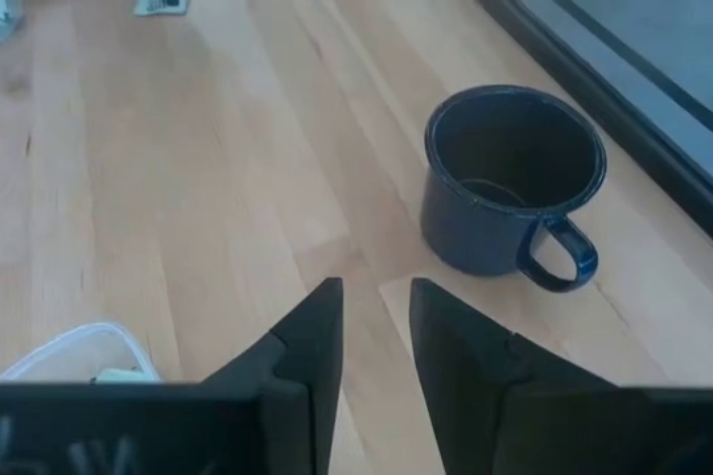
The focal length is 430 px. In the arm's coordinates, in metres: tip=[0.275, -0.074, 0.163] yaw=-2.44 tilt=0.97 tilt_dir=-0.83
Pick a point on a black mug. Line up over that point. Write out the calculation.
Black mug: at (515, 153)
Going straight down, the gripper lands at: (369, 439)
Error right in the picture ≈ 0.109 m
Error up in the picture ≈ 0.177 m
Picture right, in the arm's axes = (cos(yaw), sin(yaw)) = (cos(-2.44), sin(-2.44)) = (-0.764, -0.645)
Picture up, in the arm's axes = (-sin(yaw), cos(yaw)) = (0.645, -0.764)
Move = error right × picture right + error up × picture up = 0.109 × (-0.764, -0.645) + 0.177 × (0.645, -0.764) = (0.031, -0.206) m
Target = tip + move = (0.275, -0.074) + (0.031, -0.206) = (0.306, -0.280) m
Distance to move = √(0.031² + (-0.206)²) = 0.208 m
Lined up to begin with (within 0.02 m)? 0.208 ≥ 0.02, so no
